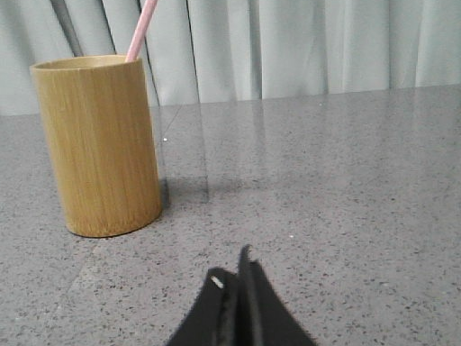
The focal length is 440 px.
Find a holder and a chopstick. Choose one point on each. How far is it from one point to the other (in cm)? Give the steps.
Holder: at (102, 144), depth ≈ 32.2 cm
Chopstick: at (148, 14), depth ≈ 32.2 cm
Gap across the image ≈ 9.9 cm
Depth gap = 32.2 - 32.2 = 0.0 cm
Total distance = √(gap across the image² + depth gap²) = √(9.9² + 0.0²) = 9.9 cm
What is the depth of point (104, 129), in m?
0.319
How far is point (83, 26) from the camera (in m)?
0.722
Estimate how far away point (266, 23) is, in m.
0.711
